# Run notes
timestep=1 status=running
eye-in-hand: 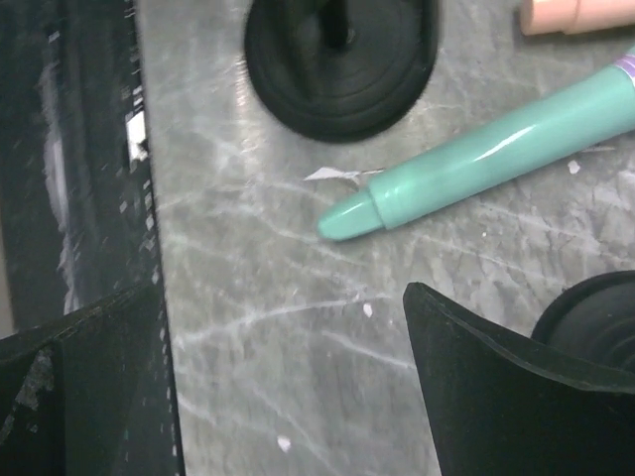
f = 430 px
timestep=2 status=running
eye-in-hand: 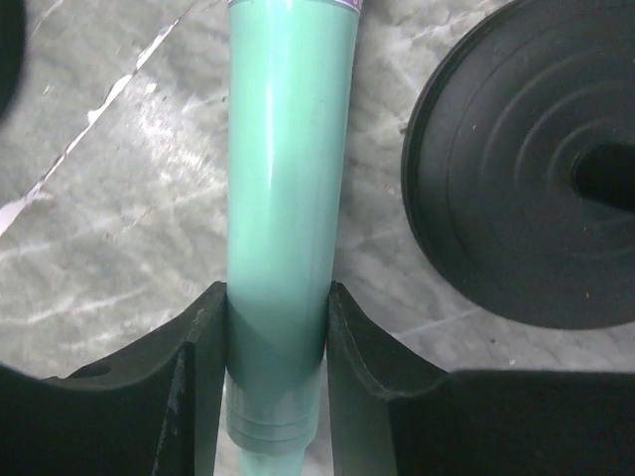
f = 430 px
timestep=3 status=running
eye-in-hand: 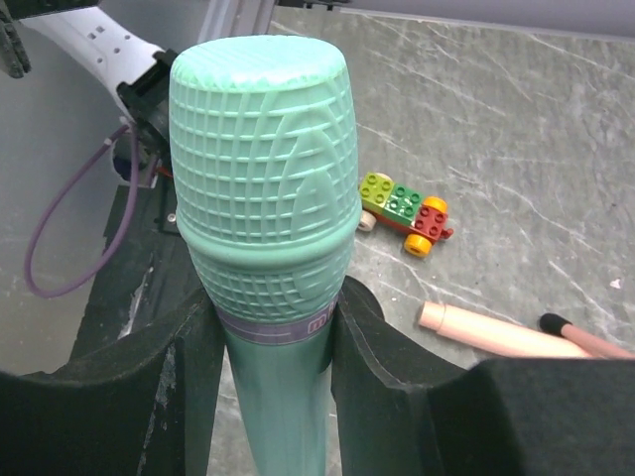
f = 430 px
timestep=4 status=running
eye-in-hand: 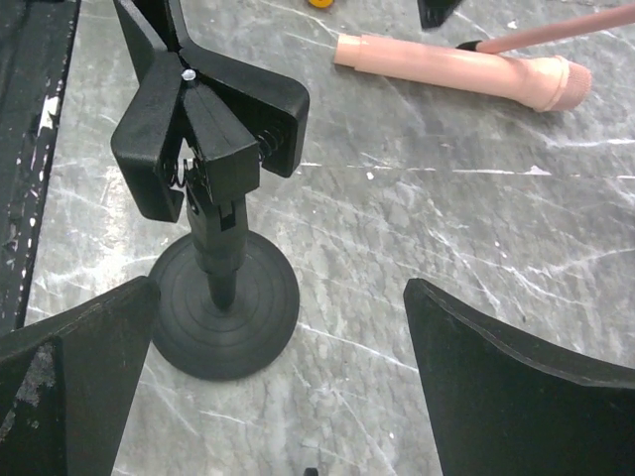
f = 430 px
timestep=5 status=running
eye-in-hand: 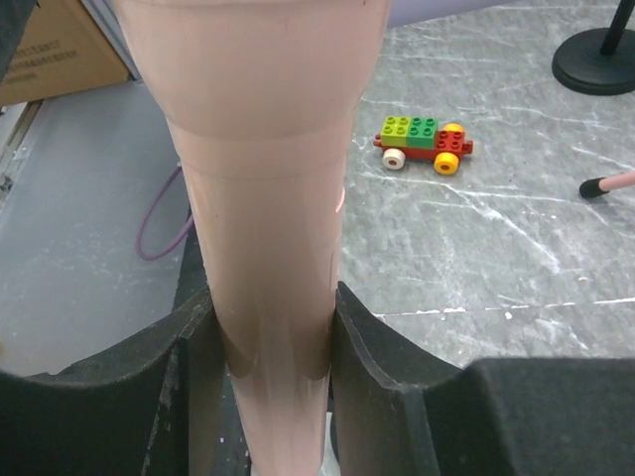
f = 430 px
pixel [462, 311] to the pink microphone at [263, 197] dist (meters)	0.407
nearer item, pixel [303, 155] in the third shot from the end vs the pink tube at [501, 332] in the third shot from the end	pixel [303, 155] in the third shot from the end
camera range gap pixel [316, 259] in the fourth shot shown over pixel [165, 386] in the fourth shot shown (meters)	0.051
